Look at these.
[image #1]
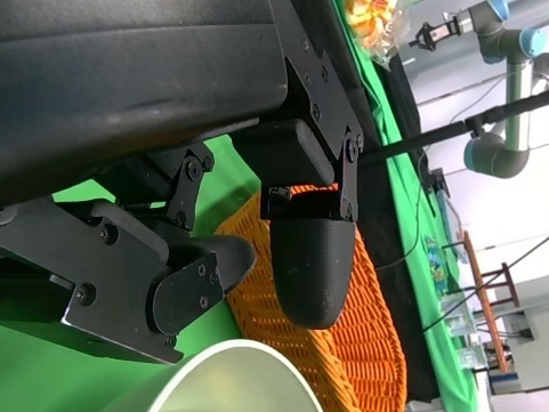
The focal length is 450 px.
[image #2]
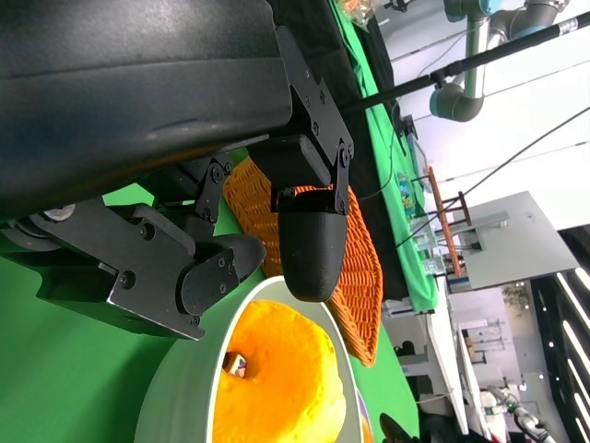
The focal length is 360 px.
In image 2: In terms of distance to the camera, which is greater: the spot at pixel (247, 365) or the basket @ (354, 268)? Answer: the basket @ (354, 268)
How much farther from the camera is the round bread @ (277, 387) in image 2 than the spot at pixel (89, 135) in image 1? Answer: 12.4cm
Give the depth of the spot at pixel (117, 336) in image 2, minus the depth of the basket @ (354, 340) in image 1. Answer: -27.1cm
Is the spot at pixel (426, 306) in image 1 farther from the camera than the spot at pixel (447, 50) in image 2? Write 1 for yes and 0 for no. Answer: 0
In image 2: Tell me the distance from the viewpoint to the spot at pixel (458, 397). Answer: 134.7cm
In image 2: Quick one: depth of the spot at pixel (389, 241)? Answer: 99.2cm
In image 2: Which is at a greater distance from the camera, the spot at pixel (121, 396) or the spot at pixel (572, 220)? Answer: the spot at pixel (572, 220)
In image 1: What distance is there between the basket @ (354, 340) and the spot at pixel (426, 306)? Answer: 48.6cm
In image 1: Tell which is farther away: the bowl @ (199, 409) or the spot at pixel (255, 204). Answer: the spot at pixel (255, 204)
